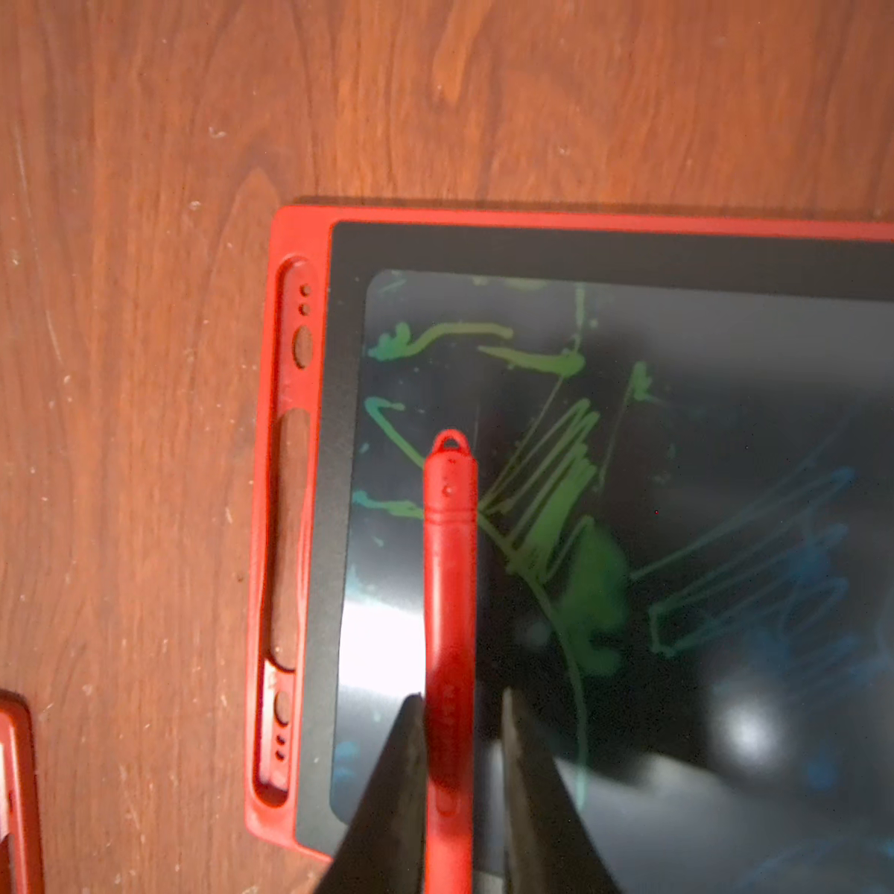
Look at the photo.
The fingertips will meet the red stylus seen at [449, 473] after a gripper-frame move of zero inches left, two inches up and zero inches forward.
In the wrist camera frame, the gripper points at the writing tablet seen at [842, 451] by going up.
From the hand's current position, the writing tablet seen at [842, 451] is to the right.
